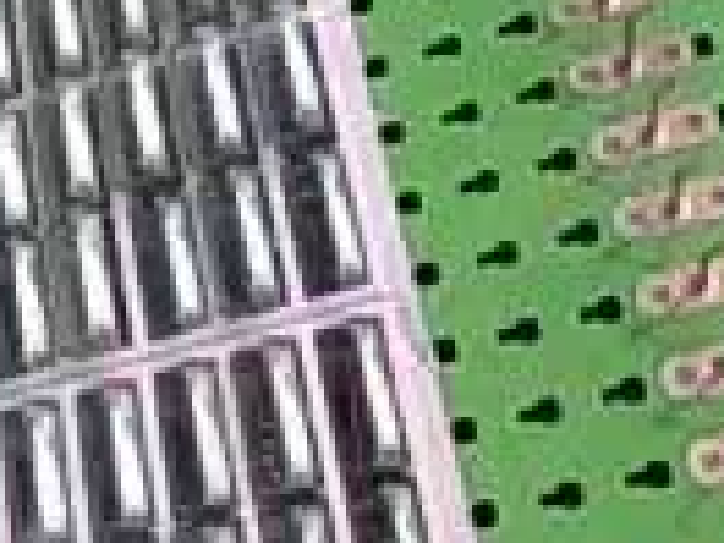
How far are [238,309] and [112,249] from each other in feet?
0.246

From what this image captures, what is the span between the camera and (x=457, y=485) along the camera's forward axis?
26.36 inches

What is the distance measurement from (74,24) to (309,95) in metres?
0.153

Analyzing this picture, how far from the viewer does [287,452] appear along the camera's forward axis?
556mm

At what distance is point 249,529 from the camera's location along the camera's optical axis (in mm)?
550

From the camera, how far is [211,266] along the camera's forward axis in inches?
23.43

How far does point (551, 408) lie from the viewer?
71.7 cm

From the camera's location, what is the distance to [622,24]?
763 mm

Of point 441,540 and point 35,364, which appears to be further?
point 35,364

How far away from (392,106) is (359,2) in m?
0.085

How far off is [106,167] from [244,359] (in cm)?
12.9

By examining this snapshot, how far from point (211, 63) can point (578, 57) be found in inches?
10.47

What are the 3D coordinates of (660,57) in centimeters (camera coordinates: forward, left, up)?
(75.2, -18.6, 13.5)

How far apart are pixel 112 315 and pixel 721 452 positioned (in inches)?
13.56

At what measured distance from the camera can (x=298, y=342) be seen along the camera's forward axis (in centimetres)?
57.6

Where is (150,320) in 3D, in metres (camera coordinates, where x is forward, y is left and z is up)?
(0.594, 0.107, -0.025)

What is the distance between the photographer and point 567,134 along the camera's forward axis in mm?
748

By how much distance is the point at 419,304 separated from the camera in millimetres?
733

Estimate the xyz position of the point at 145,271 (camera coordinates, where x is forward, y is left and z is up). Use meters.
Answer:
(0.601, 0.111, 0.000)
